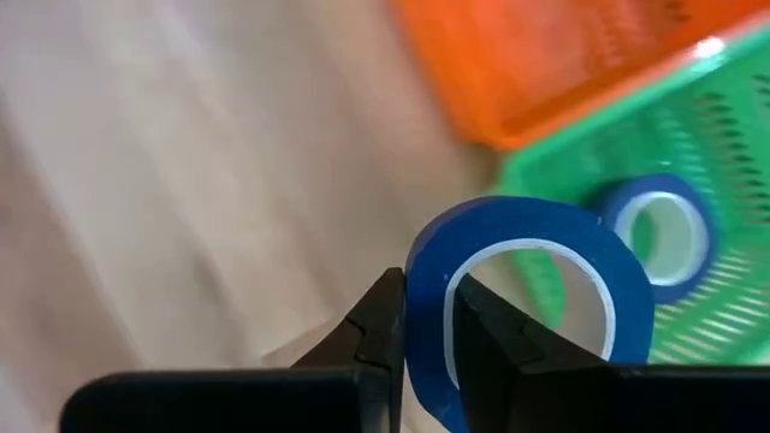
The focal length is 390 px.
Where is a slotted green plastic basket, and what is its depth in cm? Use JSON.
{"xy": [686, 130], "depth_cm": 20.4}
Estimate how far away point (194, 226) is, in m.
0.171
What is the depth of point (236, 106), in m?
0.176
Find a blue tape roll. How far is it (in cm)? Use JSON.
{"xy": [656, 193], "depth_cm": 19.5}
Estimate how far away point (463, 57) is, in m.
0.193
